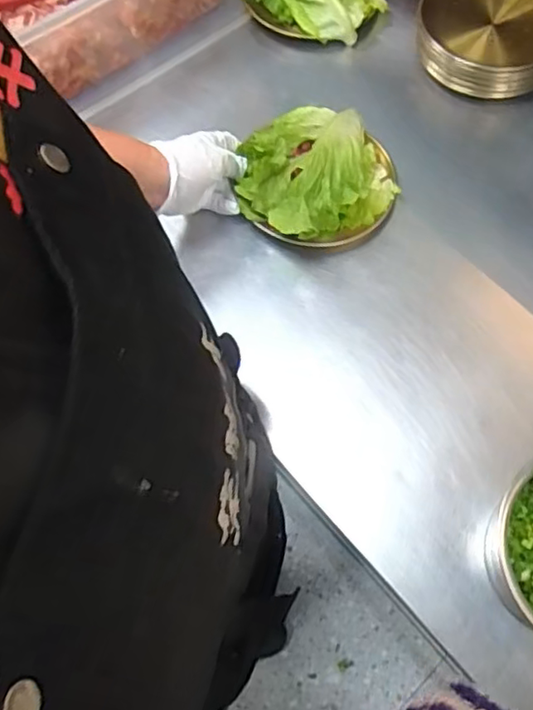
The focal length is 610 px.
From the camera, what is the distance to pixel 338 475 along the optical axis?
0.530 m

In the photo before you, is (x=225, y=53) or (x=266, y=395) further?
(x=225, y=53)

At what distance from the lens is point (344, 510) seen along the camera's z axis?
1.694 ft

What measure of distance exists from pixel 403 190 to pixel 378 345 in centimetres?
18.0

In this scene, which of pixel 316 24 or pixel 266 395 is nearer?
pixel 266 395

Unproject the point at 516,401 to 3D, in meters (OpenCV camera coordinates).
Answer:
(0.224, 0.040, 0.520)

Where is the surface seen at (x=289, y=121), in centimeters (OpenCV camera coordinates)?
(2.8, -25.1, 63.7)

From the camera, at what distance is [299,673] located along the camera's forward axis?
1198mm

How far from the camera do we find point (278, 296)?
0.592m

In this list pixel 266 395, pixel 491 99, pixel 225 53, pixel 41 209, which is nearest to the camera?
pixel 41 209

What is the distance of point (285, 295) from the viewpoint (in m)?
0.591

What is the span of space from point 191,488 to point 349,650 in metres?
1.065

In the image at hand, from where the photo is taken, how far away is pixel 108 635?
22.6cm

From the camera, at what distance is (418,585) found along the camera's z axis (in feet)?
1.583

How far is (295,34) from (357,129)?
0.593 ft

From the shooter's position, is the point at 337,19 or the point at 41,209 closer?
the point at 41,209

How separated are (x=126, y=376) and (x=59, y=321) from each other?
0.031 meters

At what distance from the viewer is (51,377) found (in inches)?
8.92

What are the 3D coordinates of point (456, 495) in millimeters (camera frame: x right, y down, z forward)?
(161, 115, 503)

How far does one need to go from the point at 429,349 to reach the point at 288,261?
0.163 metres

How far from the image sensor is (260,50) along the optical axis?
0.710 meters

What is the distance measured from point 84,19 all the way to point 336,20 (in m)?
0.274

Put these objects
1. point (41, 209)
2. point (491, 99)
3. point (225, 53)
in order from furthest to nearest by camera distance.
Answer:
point (225, 53), point (491, 99), point (41, 209)
